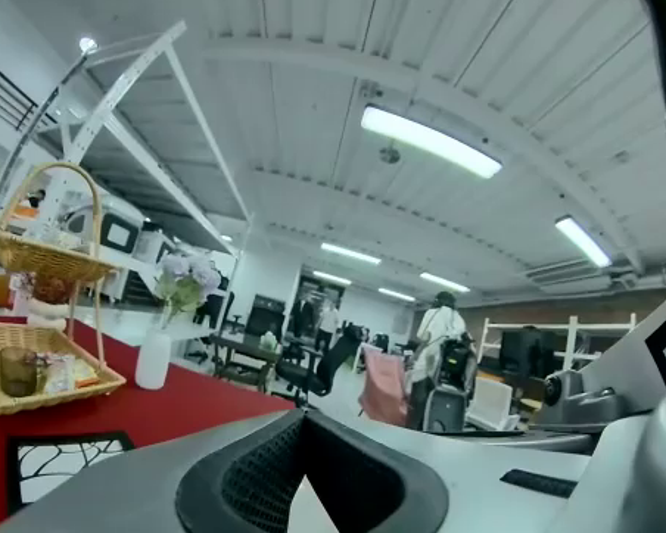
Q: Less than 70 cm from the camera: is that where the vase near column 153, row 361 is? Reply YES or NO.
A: YES
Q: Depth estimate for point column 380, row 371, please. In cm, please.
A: Its depth is about 198.2 cm.
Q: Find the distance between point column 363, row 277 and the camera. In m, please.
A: Somewhere near 4.622 m.
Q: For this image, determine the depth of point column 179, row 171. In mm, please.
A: It's 1543 mm away.
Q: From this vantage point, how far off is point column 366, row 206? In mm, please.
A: Its depth is about 3432 mm.
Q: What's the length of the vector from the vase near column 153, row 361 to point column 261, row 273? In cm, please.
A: 439.4 cm or so.
